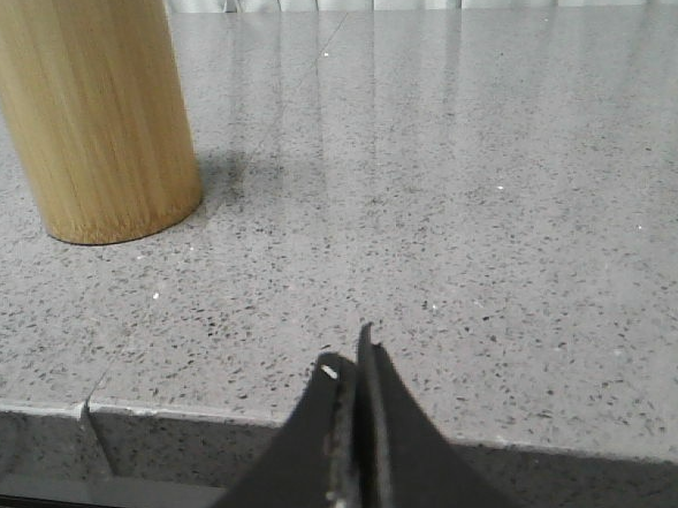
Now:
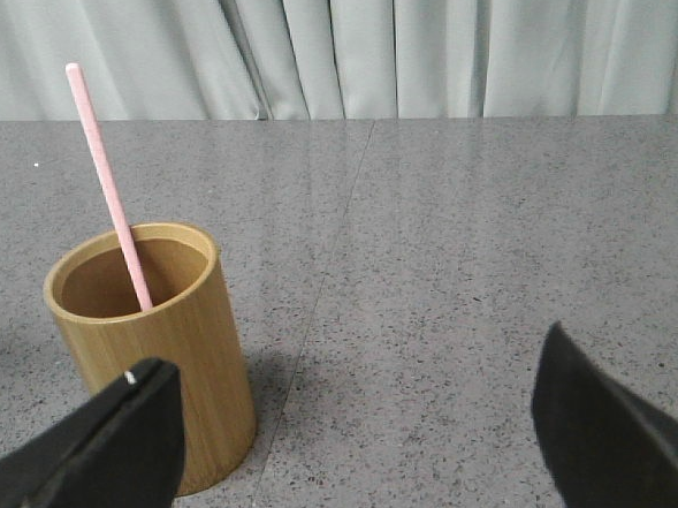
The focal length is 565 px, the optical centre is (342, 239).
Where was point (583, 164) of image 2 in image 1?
[563, 34]
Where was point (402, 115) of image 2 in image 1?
[377, 8]
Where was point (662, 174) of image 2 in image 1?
[644, 38]
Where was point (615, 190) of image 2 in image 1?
[597, 48]
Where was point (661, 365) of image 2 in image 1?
[648, 150]
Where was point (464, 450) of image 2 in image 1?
[432, 208]
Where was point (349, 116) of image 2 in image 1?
[322, 9]
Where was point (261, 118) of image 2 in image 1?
[229, 10]
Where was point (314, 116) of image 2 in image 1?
[285, 9]
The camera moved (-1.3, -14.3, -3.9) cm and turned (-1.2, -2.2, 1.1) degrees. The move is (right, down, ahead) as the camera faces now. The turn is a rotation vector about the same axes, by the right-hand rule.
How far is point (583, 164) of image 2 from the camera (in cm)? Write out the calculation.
In image 1: (563, 34)
Lens distortion: small
With the camera's turn undone = (563, 34) rotated by (1.2, 2.2, -1.1) degrees = (586, 13)
Shift in y = 13 − 164 = -151 px
Pixels from centre = 13 − 239 = -226 px
Depth = (focal length × move down − pixels from centre × move ahead) ÷ shift = (565 × (-14.3) − (-226) × (-3.9)) ÷ (-151) = (-8079.5 − 881.4) ÷ (-151) = -8960.9 ÷ (-151) = 59.3 cm
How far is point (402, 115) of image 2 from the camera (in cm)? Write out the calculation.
In image 1: (377, 8)
Lens distortion: small
With the camera's turn undone = (377, 8) rotated by (1.2, 2.2, -1.1) degrees = (395, -7)
Shift in y = -7 − 115 = -122 px
Pixels from centre = -7 − 239 = -246 px
Depth = (focal length × move down − pixels from centre × move ahead) ÷ shift = (565 × (-14.3) − (-246) × (-3.9)) ÷ (-122) = (-8079.5 − 959.4) ÷ (-122) = -9038.9 ÷ (-122) = 74.1 cm
